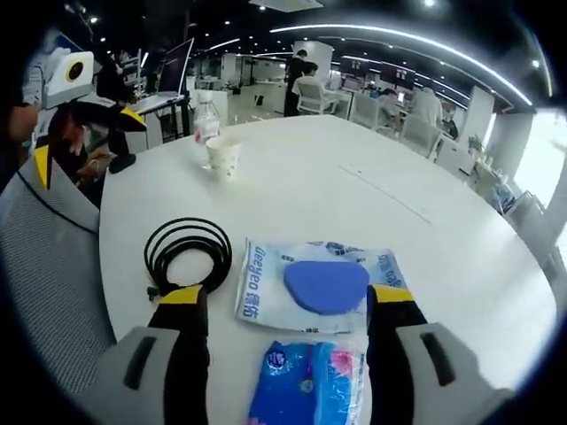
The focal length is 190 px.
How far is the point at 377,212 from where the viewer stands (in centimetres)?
34.6

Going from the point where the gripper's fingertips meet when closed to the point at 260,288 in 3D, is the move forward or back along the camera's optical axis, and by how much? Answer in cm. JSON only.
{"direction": "forward", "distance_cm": 6.7}

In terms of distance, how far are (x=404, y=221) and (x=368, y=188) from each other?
0.400 ft

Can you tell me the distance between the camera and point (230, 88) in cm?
491.0

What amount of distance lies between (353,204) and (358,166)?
19.3cm

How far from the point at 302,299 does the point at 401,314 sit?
13.9 centimetres

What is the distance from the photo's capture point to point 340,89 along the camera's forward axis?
3.014 metres

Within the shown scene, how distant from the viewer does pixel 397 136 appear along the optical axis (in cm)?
182.1

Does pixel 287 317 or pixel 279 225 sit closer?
pixel 287 317

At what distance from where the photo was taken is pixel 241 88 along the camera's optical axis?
4.951 meters

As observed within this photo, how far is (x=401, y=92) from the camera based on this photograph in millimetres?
2137

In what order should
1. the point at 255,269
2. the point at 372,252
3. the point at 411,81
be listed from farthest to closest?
the point at 411,81 → the point at 372,252 → the point at 255,269

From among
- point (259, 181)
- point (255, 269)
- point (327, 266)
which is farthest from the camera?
point (259, 181)

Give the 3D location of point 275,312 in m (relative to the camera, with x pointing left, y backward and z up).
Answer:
(0.012, -0.181, -0.113)

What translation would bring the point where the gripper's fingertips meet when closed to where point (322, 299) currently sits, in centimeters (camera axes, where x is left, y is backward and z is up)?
(-2.9, -6.1, -4.6)

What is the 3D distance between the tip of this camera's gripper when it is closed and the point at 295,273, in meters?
0.091

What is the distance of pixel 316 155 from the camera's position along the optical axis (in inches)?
20.41

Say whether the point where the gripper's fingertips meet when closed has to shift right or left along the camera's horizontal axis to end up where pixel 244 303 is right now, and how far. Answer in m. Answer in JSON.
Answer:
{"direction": "left", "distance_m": 0.056}

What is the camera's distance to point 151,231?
24.7 cm

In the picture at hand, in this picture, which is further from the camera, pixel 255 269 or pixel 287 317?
pixel 255 269

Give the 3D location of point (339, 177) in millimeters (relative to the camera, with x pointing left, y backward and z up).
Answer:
(-128, -434, 75)

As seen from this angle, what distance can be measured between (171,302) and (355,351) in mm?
190

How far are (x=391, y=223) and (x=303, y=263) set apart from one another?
0.210m

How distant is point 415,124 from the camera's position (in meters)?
1.575

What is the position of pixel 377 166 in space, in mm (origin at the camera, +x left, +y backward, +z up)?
(-284, -524, 133)

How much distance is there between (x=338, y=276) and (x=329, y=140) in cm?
54.8

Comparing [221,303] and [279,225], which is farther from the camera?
[279,225]
